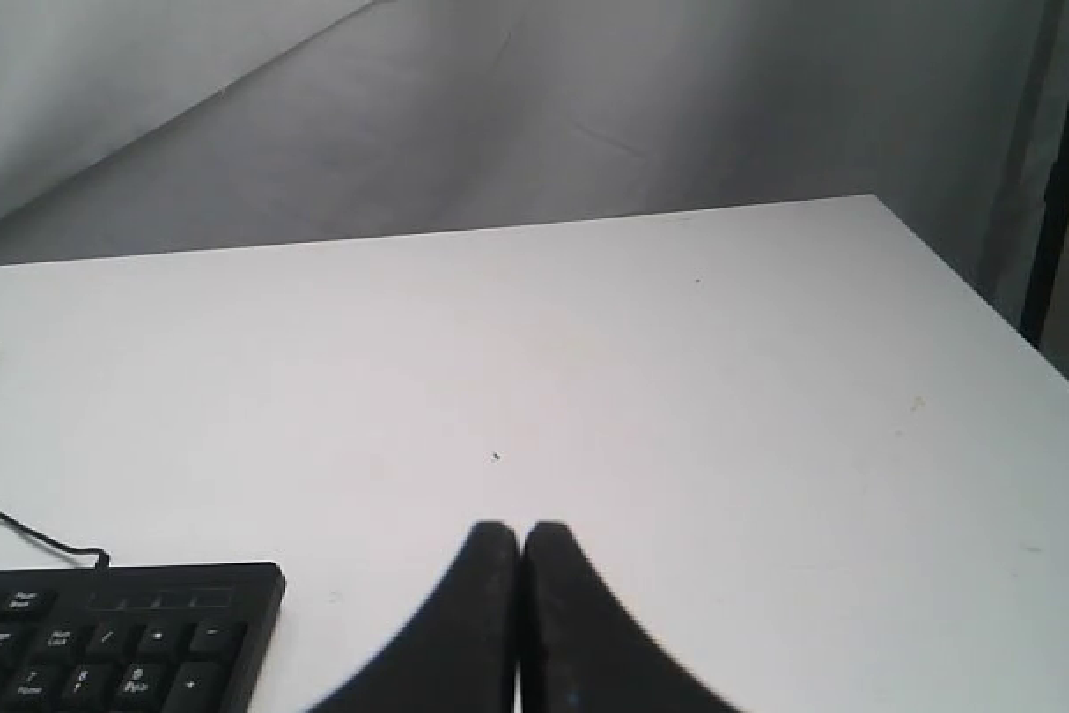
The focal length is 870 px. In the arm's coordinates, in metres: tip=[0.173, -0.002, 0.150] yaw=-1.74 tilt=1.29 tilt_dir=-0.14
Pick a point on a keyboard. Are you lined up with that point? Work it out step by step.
Keyboard: pixel (101, 685)
Going straight down, the gripper lands: below the picture
Error right in the picture ≈ -0.151 m
Error up in the picture ≈ 0.103 m
Picture right, in the arm's axes = (cos(yaw), sin(yaw)) = (cos(-1.74), sin(-1.74)) = (-0.168, -0.986)
Picture up, in the arm's axes = (-sin(yaw), cos(yaw)) = (0.986, -0.168)
Move = error right * picture right + error up * picture up = -0.151 * (-0.168, -0.986) + 0.103 * (0.986, -0.168) = (0.127, 0.132) m
Goal = tip + move = (0.173, -0.002) + (0.127, 0.132) = (0.300, 0.130) m
Length of the move = sqrt(0.127^2 + 0.132^2) = 0.183 m
Lined up (within 0.02 m)? 0.183 >= 0.02, so no
